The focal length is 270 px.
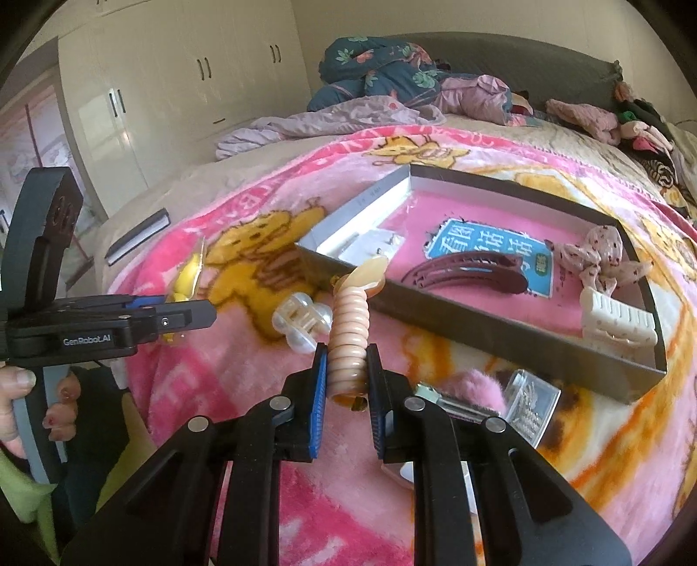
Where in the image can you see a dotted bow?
(603, 255)

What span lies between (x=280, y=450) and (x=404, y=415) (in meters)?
0.037

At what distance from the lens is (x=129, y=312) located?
4.17 inches

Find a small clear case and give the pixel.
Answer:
[529,407]

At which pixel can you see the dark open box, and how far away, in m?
(501, 327), 0.134 m

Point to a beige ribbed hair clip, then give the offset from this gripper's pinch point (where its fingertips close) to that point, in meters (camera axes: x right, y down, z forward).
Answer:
[349, 331], offset (0.000, -0.017, -0.012)

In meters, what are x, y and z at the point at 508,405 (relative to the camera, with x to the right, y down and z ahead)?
(0.086, 0.063, 0.113)

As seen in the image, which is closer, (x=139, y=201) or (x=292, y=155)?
(x=292, y=155)

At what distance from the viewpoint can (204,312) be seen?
0.156 meters

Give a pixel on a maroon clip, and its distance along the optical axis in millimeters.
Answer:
(471, 272), 189 millimeters

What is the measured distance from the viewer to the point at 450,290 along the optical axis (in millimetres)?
202

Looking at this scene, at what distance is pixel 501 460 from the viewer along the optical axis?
1.88 inches

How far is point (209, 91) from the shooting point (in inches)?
61.72

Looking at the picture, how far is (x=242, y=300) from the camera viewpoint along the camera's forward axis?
23.2 centimetres

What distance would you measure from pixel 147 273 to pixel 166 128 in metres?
2.016

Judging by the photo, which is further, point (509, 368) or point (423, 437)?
point (509, 368)

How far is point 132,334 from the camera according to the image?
0.096 metres

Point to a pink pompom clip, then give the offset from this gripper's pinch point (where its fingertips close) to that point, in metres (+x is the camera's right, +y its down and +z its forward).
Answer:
[466, 392], offset (0.058, 0.016, -0.014)

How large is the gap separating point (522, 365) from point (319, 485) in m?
0.147

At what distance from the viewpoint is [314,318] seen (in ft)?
0.571

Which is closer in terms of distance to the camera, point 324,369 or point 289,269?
point 324,369

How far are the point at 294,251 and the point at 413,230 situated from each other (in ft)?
0.423

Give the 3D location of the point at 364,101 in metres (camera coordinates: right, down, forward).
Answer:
(0.072, -0.736, 0.883)
